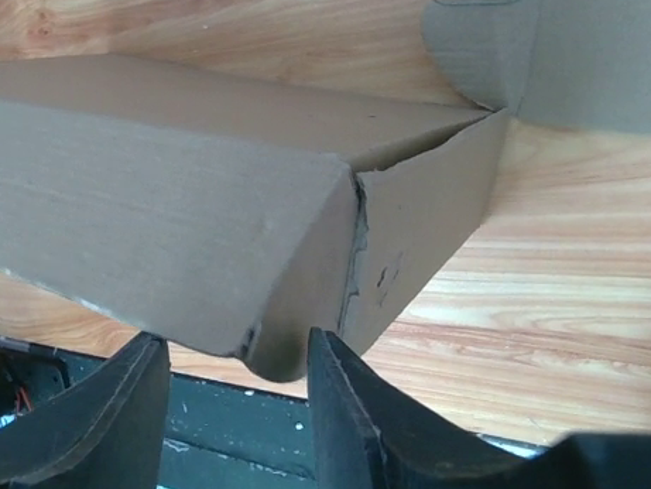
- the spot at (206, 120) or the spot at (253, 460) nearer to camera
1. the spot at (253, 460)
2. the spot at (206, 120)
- 2
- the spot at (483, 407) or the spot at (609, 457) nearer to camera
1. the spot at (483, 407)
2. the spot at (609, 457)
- 2
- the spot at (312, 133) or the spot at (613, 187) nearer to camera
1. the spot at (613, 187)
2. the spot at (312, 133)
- 2
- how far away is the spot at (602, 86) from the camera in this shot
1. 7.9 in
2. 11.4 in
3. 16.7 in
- 2
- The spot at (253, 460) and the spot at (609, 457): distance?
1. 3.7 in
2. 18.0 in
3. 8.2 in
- 2
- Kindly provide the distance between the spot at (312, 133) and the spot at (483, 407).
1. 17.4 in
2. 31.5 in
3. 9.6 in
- 3
